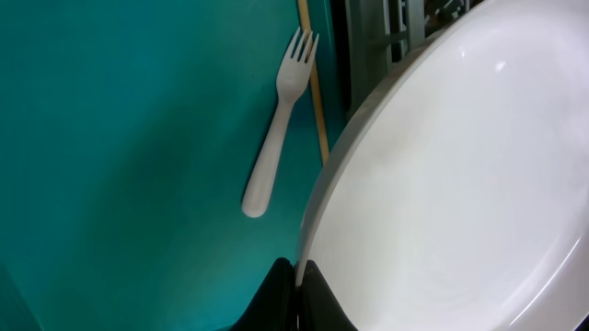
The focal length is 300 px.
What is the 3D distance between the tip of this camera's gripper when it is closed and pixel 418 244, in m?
0.053

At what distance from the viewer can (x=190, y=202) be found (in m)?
0.255

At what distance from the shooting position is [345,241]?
99mm

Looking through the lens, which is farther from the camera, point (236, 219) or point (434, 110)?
point (236, 219)

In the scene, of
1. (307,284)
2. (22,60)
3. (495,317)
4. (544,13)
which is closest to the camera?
(307,284)

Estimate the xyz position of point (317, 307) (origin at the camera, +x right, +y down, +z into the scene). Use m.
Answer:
(0.005, 0.030, 0.063)

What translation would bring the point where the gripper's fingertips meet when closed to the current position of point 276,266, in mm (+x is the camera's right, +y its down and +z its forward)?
(-4, -5, -10)

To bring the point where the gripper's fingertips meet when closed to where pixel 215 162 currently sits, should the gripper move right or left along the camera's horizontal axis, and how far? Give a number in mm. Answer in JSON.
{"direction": "left", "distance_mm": 66}

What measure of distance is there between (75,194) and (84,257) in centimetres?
5.6

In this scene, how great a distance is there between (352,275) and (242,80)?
18.2 centimetres

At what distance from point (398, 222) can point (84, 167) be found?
0.768 ft

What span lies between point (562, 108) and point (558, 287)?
0.096 meters

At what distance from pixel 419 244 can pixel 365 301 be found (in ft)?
0.099

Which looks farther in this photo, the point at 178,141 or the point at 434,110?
the point at 178,141

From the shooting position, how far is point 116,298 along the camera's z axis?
261 mm

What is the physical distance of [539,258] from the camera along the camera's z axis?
0.506 ft

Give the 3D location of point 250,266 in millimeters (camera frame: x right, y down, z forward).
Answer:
(-42, 95, 284)

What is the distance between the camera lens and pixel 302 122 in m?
0.258

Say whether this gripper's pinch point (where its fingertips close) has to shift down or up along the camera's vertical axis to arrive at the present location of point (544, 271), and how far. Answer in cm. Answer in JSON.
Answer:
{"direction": "down", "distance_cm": 2.2}

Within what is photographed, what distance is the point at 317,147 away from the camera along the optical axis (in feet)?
0.876

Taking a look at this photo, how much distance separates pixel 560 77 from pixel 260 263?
0.252 metres

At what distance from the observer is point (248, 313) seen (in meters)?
0.060

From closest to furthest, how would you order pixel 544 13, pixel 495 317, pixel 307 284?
1. pixel 307 284
2. pixel 544 13
3. pixel 495 317

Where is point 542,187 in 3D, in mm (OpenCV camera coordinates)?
(114, 10, 136)

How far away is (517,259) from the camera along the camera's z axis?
0.148 meters

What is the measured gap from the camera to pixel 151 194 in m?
0.245
